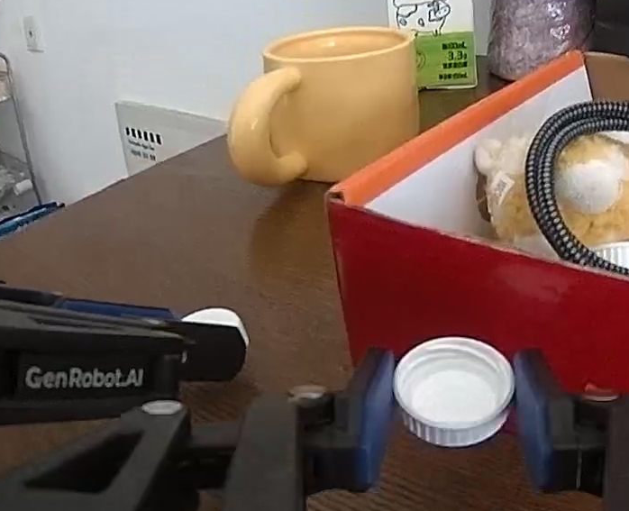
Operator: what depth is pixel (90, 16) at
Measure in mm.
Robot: 1224 mm
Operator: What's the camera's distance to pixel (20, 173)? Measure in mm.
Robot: 1720 mm
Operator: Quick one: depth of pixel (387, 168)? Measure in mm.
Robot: 223 mm
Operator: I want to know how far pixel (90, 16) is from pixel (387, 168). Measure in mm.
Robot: 1191 mm
